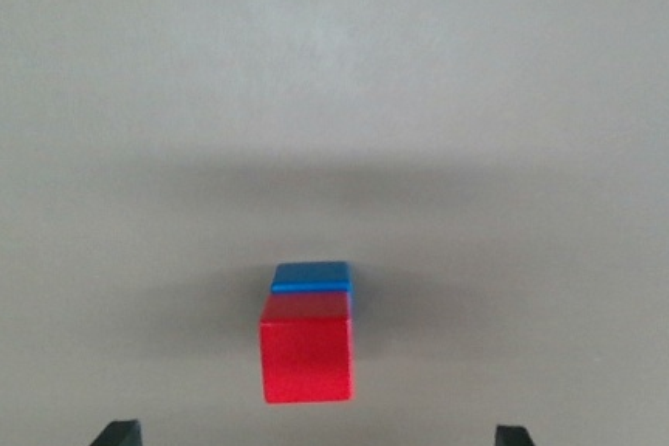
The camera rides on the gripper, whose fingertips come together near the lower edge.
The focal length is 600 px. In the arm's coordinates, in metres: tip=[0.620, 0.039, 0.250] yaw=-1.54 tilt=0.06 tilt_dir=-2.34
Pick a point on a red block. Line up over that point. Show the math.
Red block: pixel (307, 358)
Spot straight below the gripper: (327, 247)
Gap right in the image ≈ -0.011 m
Gap up in the image ≈ -0.042 m
Image right, in the arm's axes = (cos(yaw), sin(yaw)) = (cos(-1.54), sin(-1.54)) = (0.031, -1.000)
Image up, in the arm's axes = (-sin(yaw), cos(yaw)) = (1.000, 0.031)
Move = gap right × image right + gap up × image up = -0.011 × (0.031, -1.000) + (-0.042) × (1.000, 0.031) = (-0.042, 0.010) m
New position = tip + move = (0.620, 0.039) + (-0.042, 0.010) = (0.578, 0.049) m
Distance to move = √((-0.042)² + 0.010²) = 0.043 m
Lined up before moving (within 0.02 m)? 0.043 ≥ 0.02, so no
